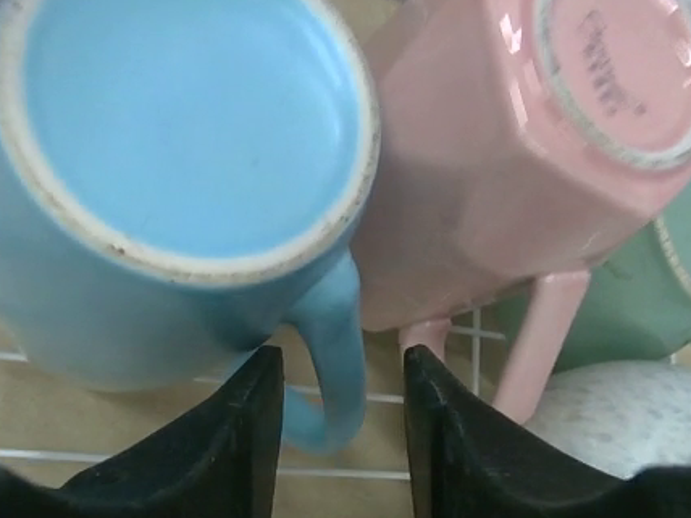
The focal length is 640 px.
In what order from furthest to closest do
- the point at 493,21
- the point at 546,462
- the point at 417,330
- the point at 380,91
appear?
the point at 417,330
the point at 380,91
the point at 493,21
the point at 546,462

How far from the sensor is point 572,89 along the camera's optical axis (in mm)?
119

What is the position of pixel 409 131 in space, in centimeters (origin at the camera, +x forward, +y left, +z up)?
(13.2, -1.3, 2.6)

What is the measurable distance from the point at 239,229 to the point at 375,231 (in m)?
0.06

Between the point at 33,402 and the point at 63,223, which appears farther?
the point at 33,402

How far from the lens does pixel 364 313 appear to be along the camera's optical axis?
0.620 feet

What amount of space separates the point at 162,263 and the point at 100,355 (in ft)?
0.13

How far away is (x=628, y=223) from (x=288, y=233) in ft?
0.24

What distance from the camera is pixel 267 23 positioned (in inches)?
3.91

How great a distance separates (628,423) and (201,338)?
0.357 ft

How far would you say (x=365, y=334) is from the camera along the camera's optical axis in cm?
25.7

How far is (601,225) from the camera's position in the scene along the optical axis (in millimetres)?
126

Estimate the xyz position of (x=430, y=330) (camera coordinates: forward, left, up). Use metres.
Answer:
(0.192, -0.026, -0.022)

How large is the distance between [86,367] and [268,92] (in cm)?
7.0

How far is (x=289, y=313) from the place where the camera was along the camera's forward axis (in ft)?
0.37

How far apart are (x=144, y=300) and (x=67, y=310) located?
0.71 inches

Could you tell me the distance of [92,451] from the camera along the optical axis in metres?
0.21

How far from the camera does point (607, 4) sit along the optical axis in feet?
0.42

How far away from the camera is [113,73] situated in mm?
89

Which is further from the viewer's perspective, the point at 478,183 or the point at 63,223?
the point at 478,183

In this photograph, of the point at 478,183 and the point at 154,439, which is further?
the point at 478,183

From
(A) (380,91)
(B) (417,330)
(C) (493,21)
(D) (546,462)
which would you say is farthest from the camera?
(B) (417,330)

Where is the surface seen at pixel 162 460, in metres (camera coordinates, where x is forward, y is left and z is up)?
(0.082, 0.024, -0.027)
